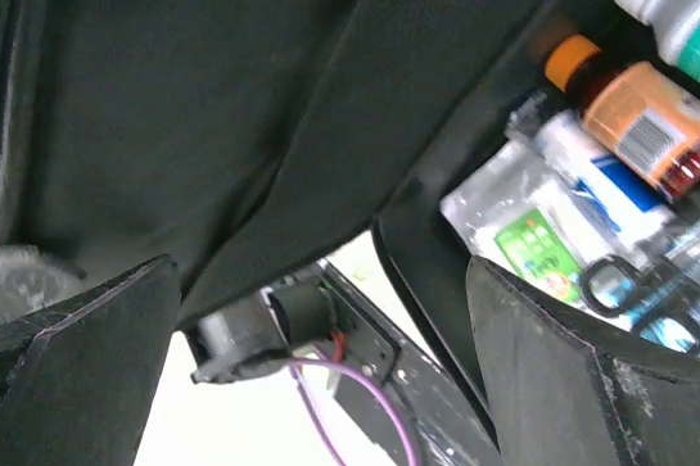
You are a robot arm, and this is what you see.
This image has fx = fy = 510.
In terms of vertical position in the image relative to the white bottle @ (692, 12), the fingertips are further down.
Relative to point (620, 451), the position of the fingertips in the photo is higher.
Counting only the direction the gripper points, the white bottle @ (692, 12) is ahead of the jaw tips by 0.13 m.
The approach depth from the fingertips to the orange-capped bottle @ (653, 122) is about 0.10 m.
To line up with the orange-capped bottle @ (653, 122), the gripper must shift right.
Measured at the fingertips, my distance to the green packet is 0.21 m.
